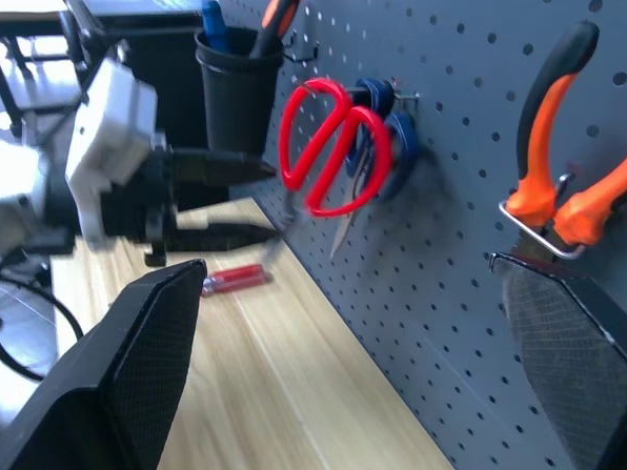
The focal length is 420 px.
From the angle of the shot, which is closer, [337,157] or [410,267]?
[337,157]

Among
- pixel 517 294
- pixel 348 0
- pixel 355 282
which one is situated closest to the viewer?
pixel 517 294

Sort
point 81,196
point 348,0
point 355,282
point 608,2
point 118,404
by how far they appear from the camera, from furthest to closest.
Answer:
1. point 355,282
2. point 348,0
3. point 81,196
4. point 608,2
5. point 118,404

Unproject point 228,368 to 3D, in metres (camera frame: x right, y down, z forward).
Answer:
(-0.085, 0.134, 0.416)

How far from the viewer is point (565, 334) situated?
0.08 meters

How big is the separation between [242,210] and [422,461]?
0.42 metres

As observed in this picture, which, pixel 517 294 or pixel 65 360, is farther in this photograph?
pixel 517 294

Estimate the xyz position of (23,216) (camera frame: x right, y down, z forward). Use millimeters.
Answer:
(-162, -11, 228)

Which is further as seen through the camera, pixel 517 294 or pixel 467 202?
pixel 467 202

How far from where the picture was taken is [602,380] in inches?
2.65

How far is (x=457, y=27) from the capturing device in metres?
0.25

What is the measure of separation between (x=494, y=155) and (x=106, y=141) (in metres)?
0.21

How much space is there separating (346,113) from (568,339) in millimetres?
208

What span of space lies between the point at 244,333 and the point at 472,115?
1.050 ft

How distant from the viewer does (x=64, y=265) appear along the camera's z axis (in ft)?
1.69

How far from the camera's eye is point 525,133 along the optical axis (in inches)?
7.28

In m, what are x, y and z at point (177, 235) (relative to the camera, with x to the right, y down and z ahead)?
(-0.082, 0.000, 0.250)

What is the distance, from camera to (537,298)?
0.09 metres

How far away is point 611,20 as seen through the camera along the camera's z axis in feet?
0.57

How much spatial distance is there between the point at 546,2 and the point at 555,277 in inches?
7.06

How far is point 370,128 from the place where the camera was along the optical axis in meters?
0.26

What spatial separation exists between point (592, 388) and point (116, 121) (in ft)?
0.65

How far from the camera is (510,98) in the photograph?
8.92 inches
